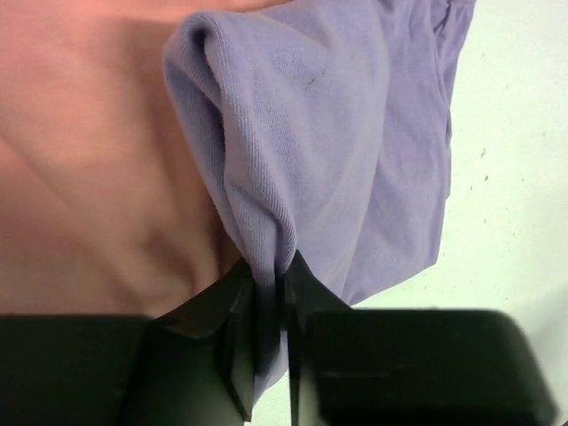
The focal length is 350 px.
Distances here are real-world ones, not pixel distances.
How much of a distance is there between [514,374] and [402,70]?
0.749 feet

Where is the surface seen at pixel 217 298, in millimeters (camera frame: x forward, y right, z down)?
(90, -18, 21)

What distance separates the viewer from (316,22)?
4.80 inches

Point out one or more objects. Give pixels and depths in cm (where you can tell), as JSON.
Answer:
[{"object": "purple shirt", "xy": [337, 133], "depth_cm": 13.5}, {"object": "pink shirt", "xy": [90, 177]}]

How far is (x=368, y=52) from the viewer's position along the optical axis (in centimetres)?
14.4

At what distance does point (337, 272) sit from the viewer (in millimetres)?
195

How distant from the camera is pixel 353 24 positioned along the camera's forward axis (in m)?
0.135

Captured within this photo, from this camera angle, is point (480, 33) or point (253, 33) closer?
point (253, 33)

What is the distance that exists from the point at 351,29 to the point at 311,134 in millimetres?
48

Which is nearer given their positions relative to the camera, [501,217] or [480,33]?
[480,33]

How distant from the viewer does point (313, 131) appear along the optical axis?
4.82 inches

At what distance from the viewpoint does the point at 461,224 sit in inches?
13.32

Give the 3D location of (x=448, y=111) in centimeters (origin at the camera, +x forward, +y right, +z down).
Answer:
(25.9, 12.2, -8.0)

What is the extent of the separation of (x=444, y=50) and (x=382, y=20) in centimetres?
7.8

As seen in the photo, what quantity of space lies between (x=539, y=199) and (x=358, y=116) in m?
0.370

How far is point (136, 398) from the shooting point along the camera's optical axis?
38 mm

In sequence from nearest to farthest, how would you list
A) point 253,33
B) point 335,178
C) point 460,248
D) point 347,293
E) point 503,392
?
point 503,392 → point 253,33 → point 335,178 → point 347,293 → point 460,248

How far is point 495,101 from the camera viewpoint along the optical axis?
0.321 meters
